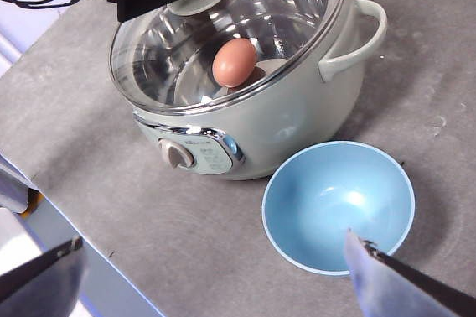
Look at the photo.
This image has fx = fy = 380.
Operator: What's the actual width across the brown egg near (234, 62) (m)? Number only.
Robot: 0.055
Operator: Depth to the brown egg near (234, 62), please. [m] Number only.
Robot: 0.401
